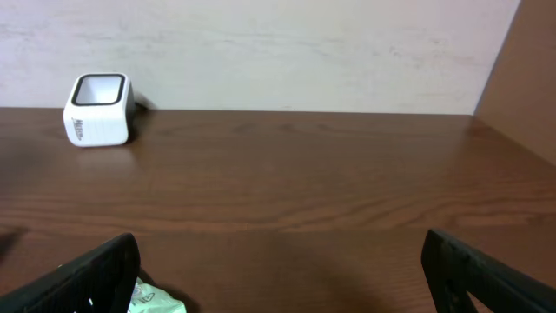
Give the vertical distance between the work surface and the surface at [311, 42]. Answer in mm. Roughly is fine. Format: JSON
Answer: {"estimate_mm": 148}
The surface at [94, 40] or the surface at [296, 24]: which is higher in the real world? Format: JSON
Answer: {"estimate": "surface at [296, 24]"}
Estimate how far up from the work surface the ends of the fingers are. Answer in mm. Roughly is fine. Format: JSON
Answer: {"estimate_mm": 167}
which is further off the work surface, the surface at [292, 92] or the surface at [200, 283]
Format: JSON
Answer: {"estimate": "surface at [292, 92]"}
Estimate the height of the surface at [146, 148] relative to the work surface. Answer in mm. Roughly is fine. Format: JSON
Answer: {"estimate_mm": 0}
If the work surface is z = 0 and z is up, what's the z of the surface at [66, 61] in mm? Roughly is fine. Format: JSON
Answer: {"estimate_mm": 93}
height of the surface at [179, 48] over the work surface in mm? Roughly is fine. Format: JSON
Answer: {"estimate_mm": 125}
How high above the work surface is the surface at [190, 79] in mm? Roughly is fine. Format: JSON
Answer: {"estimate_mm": 67}
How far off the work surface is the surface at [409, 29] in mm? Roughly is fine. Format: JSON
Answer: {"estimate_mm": 183}
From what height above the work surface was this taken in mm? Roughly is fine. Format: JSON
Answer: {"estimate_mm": 247}
